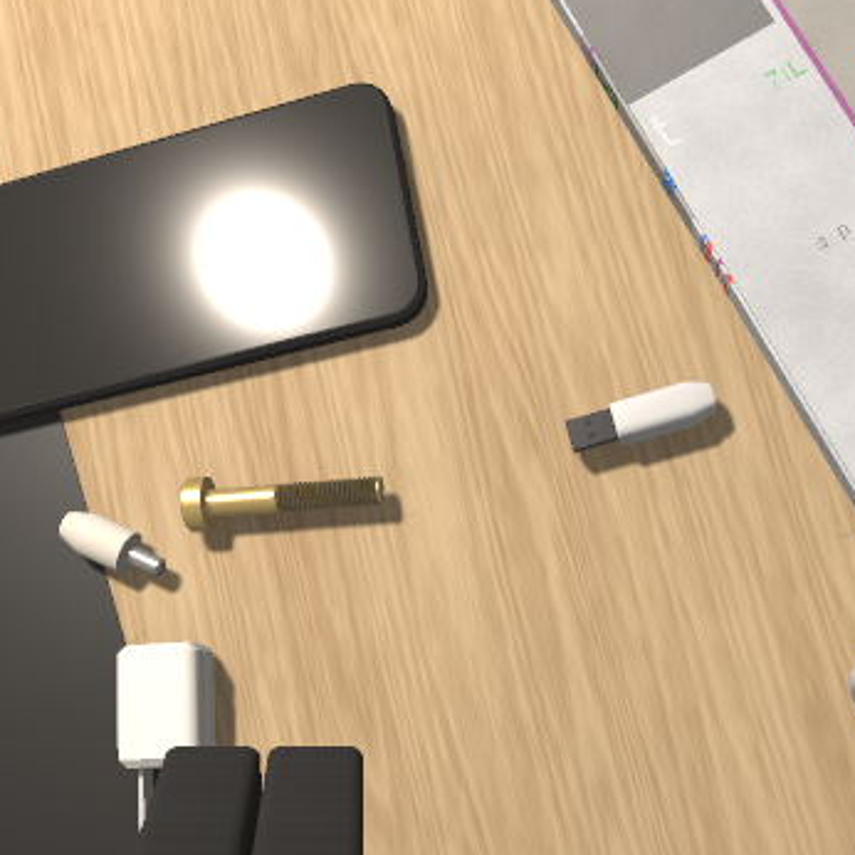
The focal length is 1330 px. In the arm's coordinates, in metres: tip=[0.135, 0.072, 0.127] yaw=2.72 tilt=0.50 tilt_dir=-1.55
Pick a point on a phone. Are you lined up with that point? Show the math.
Phone: pixel (171, 260)
Spot straight below the gripper: (521, 766)
Error right in the image ≈ -0.097 m
Error up in the image ≈ 0.142 m
Image right, in the arm's axes = (cos(yaw), sin(yaw)) = (cos(2.72), sin(2.72)) = (-0.912, 0.409)
Image up, in the arm's axes = (-sin(yaw), cos(yaw)) = (-0.409, -0.912)
Move = error right × image right + error up × image up = -0.097 × (-0.912, 0.409) + 0.142 × (-0.409, -0.912) = (0.030, -0.169) m
Goal = tip + move = (0.135, 0.072) + (0.030, -0.169) = (0.165, -0.097) m
Length of the move = √(0.030² + (-0.169)²) = 0.172 m
Lined up (within 0.02 m)? 0.172 ≥ 0.02, so no
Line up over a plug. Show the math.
Plug: pixel (161, 705)
Spot straight below the gripper: (521, 766)
Error right in the image ≈ -0.092 m
Error up in the image ≈ 0.016 m
Image right, in the arm's axes = (cos(yaw), sin(yaw)) = (cos(2.72), sin(2.72)) = (-0.912, 0.409)
Image up, in the arm's axes = (-sin(yaw), cos(yaw)) = (-0.409, -0.912)
Move = error right × image right + error up × image up = -0.092 × (-0.912, 0.409) + 0.016 × (-0.409, -0.912) = (0.077, -0.052) m
Goal = tip + move = (0.135, 0.072) + (0.077, -0.052) = (0.212, 0.020) m
Length of the move = √(0.077² + (-0.052)²) = 0.093 m
Lined up before moving (within 0.02 m)? 0.093 ≥ 0.02, so no
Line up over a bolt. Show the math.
Bolt: pixel (270, 497)
Spot straight below the gripper: (521, 766)
Error right in the image ≈ -0.065 m
Error up in the image ≈ 0.072 m
Image right, in the arm's axes = (cos(yaw), sin(yaw)) = (cos(2.72), sin(2.72)) = (-0.912, 0.409)
Image up, in the arm's axes = (-sin(yaw), cos(yaw)) = (-0.409, -0.912)
Move = error right × image right + error up × image up = -0.065 × (-0.912, 0.409) + 0.072 × (-0.409, -0.912) = (0.030, -0.092) m
Goal = tip + move = (0.135, 0.072) + (0.030, -0.092) = (0.165, -0.020) m
Length of the move = √(0.030² + (-0.092)²) = 0.097 m
Lined up before moving (within 0.02 m)? 0.097 ≥ 0.02, so no
